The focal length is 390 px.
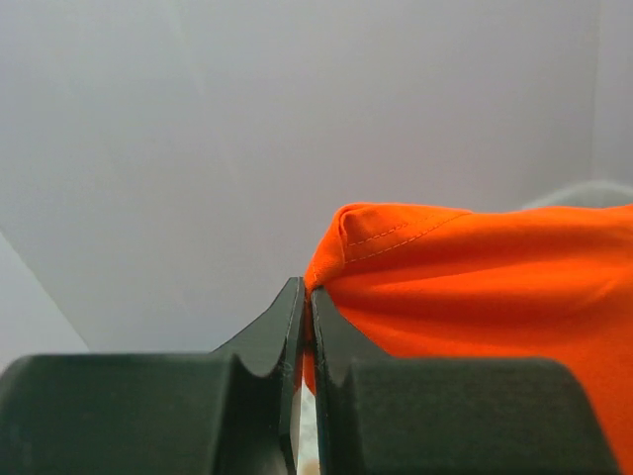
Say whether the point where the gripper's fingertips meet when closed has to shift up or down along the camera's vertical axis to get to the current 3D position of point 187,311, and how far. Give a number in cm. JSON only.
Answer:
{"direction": "down", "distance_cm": 12.2}

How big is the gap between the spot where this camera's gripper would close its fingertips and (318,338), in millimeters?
60

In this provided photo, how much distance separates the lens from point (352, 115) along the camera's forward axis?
72.4 cm

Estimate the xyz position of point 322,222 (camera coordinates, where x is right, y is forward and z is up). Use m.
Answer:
(0.029, 0.790, 0.038)

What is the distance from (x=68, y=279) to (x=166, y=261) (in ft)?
0.552

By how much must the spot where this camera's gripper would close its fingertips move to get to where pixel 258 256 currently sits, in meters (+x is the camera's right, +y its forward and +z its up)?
(-0.099, 0.628, -0.013)

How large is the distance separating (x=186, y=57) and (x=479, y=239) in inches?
23.64

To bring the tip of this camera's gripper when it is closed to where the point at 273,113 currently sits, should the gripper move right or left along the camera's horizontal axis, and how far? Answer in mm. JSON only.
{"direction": "left", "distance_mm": 60}

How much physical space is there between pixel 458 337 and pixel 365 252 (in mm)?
49

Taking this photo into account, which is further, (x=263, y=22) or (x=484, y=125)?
(x=484, y=125)

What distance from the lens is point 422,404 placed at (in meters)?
0.031

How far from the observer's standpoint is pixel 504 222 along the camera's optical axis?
155 mm

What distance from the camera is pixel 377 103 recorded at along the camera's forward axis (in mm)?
729

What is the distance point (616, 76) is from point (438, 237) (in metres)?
0.969

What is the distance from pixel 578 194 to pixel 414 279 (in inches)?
40.21

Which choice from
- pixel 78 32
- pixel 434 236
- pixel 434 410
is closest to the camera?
pixel 434 410

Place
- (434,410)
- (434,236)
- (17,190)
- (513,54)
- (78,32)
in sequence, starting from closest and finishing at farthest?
(434,410) < (434,236) < (78,32) < (17,190) < (513,54)

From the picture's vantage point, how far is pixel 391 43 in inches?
27.28

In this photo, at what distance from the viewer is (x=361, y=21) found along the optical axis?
0.664 m

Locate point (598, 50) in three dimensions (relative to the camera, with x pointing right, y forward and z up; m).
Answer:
(0.627, 0.829, 0.411)

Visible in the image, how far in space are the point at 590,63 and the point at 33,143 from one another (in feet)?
3.599

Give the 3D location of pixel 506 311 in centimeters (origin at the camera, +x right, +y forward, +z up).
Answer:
(7.6, 14.9, -2.7)

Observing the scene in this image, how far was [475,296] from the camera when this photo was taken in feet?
0.486

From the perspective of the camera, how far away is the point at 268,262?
78.9 cm

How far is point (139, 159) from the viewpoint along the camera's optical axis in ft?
2.116

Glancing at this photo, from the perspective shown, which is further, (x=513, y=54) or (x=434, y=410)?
(x=513, y=54)

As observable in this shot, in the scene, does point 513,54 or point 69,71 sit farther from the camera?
point 513,54
